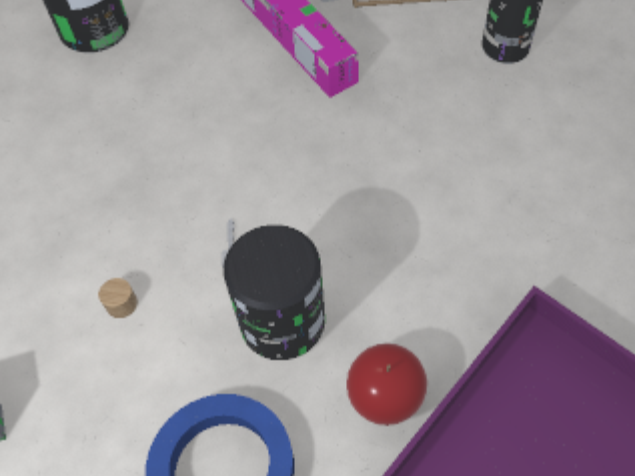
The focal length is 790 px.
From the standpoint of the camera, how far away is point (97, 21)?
83.6cm

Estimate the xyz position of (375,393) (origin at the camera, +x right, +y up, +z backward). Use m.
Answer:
(0.046, -0.120, -0.612)

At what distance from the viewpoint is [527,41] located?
82.0 cm

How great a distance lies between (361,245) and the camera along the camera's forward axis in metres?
0.742

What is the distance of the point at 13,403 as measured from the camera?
2.239ft

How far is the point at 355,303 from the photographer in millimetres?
713

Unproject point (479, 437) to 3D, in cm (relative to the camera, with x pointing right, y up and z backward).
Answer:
(13.4, -16.4, -64.3)

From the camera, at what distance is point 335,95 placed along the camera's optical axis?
2.732ft

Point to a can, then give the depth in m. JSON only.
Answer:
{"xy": [277, 291], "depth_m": 0.600}

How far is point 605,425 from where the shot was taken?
0.642m

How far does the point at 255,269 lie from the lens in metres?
0.610
